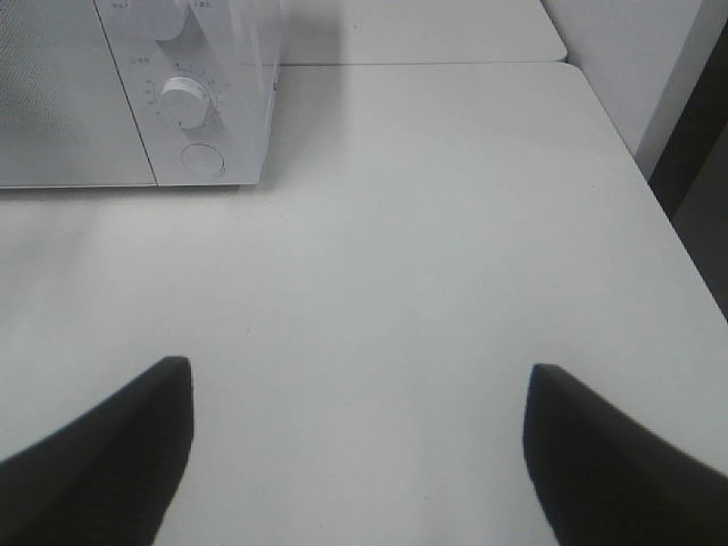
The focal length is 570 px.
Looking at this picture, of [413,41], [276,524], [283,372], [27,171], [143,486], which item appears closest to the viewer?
[143,486]

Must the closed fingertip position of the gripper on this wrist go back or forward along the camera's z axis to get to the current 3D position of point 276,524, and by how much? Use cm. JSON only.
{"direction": "forward", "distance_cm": 21.2}

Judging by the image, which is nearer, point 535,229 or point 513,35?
point 535,229

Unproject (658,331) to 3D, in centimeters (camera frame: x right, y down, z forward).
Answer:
(21.5, 5.8, 42.2)

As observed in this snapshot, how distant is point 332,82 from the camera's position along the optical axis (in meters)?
0.656

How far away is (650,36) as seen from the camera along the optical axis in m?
0.560

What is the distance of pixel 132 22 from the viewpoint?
0.399 meters

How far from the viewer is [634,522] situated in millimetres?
81

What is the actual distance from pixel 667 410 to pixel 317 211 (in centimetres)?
31.0

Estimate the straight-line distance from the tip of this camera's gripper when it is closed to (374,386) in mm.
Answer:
279

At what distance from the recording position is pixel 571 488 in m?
0.100

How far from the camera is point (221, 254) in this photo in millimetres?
478

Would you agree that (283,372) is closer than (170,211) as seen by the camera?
Yes

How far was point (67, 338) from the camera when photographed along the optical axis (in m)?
0.422

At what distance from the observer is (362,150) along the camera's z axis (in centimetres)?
57.0

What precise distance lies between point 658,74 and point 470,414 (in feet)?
1.275

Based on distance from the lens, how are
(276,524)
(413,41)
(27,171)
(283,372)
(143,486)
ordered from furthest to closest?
(413,41) → (27,171) → (283,372) → (276,524) → (143,486)

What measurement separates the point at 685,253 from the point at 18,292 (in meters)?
0.537

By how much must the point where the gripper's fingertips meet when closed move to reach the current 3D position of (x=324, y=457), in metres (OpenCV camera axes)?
(-0.025, 0.097, 0.238)

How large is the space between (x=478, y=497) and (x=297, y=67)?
20.40 inches

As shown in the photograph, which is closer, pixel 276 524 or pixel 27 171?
pixel 276 524

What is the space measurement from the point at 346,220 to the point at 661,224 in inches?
10.74

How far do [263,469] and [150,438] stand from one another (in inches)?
11.01

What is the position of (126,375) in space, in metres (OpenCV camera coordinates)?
(-0.166, 0.086, 0.401)

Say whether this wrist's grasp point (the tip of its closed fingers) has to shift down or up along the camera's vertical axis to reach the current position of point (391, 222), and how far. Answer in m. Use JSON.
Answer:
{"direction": "up", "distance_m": 0.059}

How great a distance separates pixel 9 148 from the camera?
0.471m

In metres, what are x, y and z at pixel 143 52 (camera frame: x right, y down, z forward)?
(-0.161, -0.146, 0.420)
